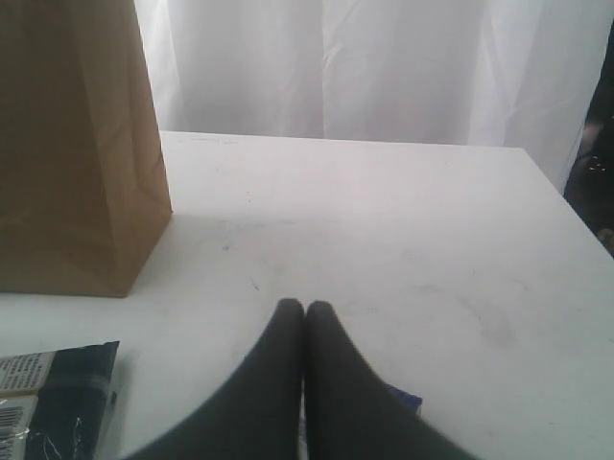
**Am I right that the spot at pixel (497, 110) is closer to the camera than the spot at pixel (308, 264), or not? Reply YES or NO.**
NO.

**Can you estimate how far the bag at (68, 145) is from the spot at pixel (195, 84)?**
Around 46.7cm.

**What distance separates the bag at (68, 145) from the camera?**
Around 33.6cm.

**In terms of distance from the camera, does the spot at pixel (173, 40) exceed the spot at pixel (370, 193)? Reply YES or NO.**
YES.

